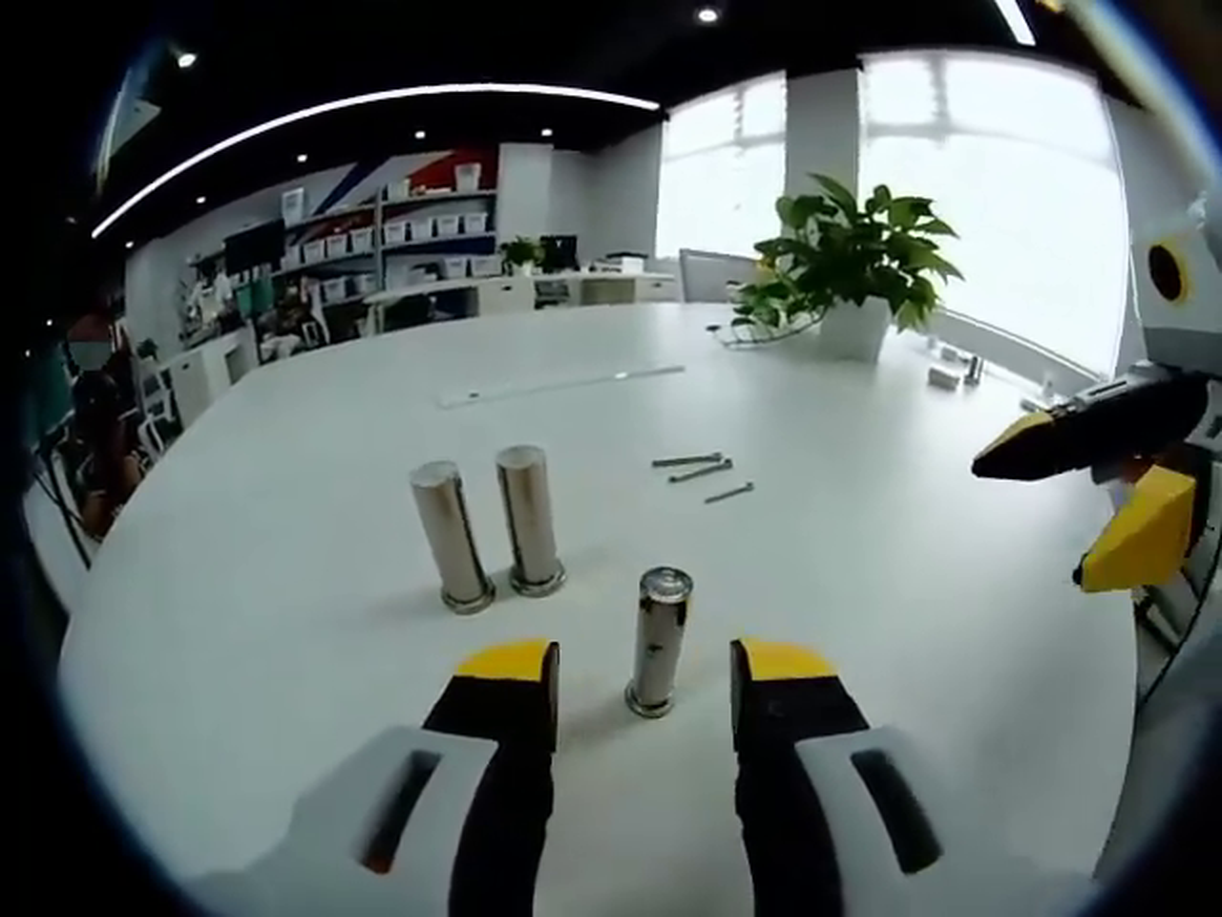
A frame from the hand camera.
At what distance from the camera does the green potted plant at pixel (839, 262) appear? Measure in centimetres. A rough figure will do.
Maybe 58 cm.
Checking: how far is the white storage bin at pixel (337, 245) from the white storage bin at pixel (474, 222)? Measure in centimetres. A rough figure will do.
Approximately 182 cm.
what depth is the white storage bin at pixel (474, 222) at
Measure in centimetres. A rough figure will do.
Its depth is about 417 cm.
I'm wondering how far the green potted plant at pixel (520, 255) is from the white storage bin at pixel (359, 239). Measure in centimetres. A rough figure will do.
About 261 cm.
